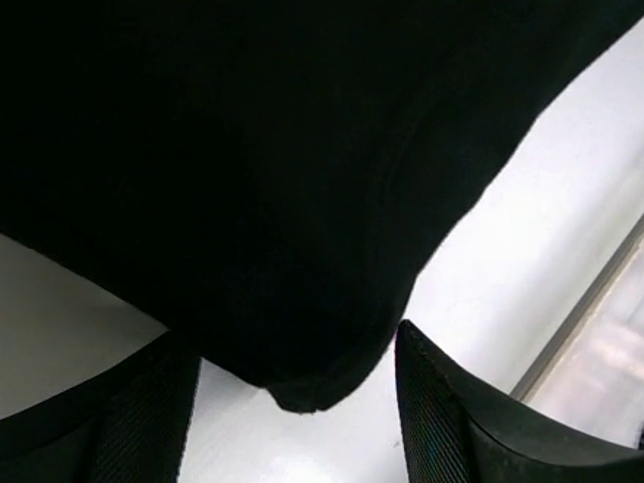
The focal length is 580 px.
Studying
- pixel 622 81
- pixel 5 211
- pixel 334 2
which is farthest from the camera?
pixel 622 81

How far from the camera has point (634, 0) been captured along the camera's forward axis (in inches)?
8.38

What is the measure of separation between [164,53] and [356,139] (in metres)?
0.057

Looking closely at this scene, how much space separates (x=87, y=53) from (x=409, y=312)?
15.5 centimetres

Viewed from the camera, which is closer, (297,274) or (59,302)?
(59,302)

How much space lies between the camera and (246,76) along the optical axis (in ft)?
0.399

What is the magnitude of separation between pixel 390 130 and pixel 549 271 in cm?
19.2

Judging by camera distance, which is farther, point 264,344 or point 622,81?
point 622,81

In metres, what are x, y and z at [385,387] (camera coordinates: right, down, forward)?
(0.026, 0.060, 0.234)

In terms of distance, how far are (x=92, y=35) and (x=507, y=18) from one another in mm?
122

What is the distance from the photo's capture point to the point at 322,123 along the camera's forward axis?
0.460 feet

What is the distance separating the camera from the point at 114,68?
104mm

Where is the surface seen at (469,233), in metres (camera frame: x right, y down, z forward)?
(0.059, -0.003, 0.231)

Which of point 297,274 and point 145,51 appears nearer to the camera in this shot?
point 145,51

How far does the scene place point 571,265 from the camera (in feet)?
1.088

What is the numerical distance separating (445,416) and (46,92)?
0.085m

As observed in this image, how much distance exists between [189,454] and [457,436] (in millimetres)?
107

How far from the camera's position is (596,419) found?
53.7 cm

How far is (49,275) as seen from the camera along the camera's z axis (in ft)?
0.380

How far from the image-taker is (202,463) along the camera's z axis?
0.171 metres

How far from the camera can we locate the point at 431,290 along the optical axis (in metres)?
0.227

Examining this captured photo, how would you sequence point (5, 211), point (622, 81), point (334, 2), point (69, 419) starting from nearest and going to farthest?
1. point (69, 419)
2. point (5, 211)
3. point (334, 2)
4. point (622, 81)

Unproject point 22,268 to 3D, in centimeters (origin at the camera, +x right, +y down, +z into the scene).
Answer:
(-5.9, 0.5, 11.1)
